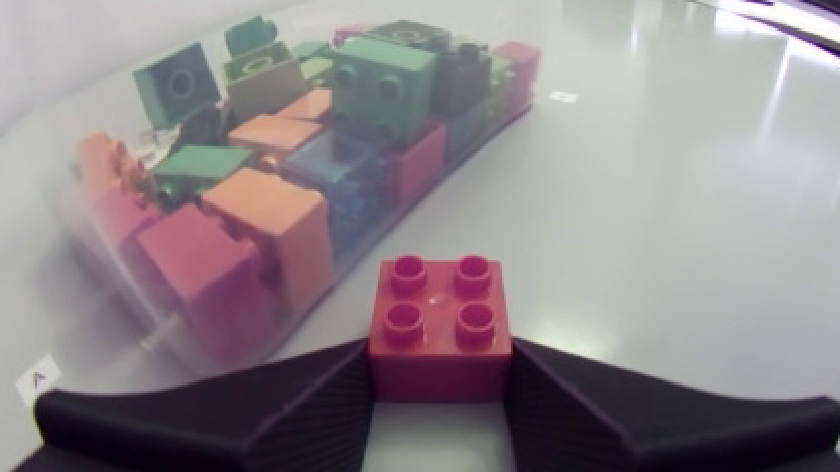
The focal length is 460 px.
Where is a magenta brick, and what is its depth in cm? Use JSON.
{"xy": [442, 334], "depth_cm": 10.2}
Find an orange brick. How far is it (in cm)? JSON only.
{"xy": [275, 210], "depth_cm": 10.4}
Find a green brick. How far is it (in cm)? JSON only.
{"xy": [383, 76], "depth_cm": 12.2}
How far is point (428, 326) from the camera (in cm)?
10.4
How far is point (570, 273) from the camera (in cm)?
14.3
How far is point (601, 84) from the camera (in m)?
0.290
